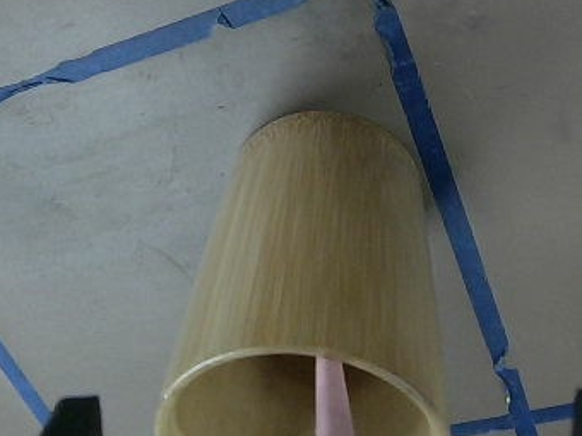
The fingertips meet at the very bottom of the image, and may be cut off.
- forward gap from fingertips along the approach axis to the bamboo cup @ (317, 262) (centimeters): 7.6
